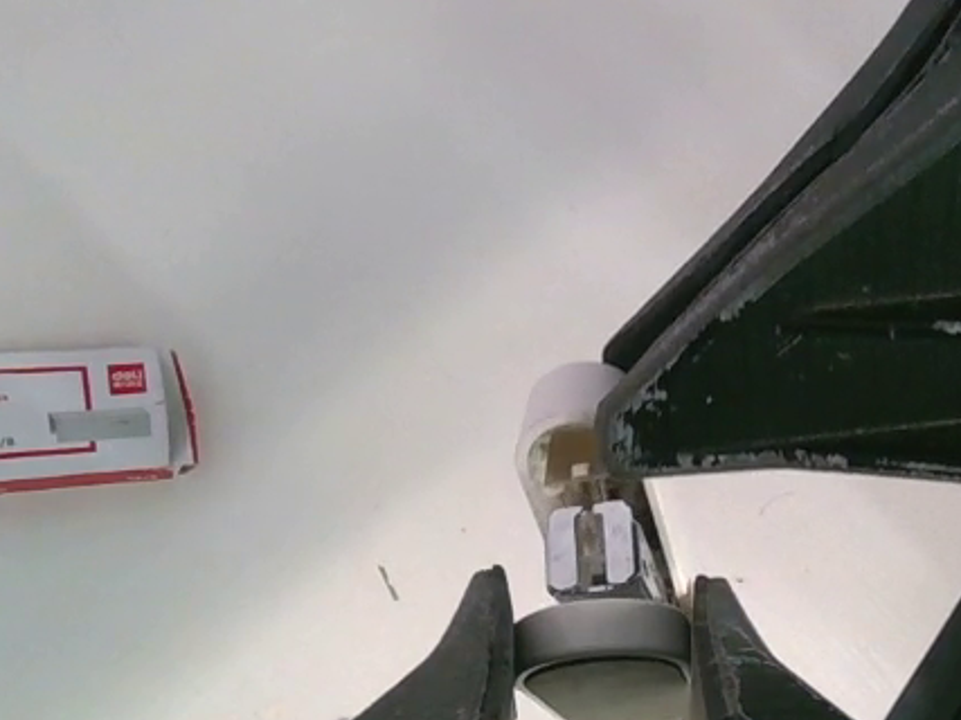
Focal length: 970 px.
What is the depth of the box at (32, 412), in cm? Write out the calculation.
Real span: about 4.0 cm
Edge pixels: (27, 353), (39, 490)
Span in the image = sqrt((39 - 27)^2 + (490 - 353)^2) = 138 px
Distance = focal length * real span / span in the image = 970 * 4.0 / 138 = 28.1 cm
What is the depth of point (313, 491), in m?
0.312
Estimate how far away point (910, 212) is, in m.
0.129
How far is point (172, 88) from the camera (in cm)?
33.9
